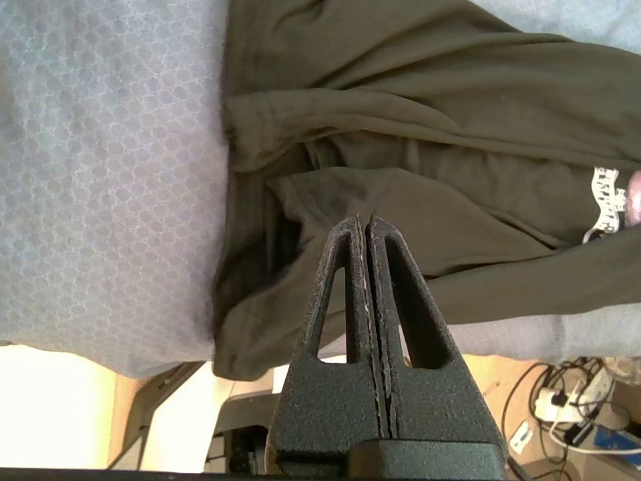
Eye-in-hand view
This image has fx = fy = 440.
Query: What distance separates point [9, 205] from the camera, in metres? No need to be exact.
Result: approximately 0.22 m
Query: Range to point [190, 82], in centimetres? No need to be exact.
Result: approximately 23 cm
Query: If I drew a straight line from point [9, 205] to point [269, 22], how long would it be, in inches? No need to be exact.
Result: approximately 6 in
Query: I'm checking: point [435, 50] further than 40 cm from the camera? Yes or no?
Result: no
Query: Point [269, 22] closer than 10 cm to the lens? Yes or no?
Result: no
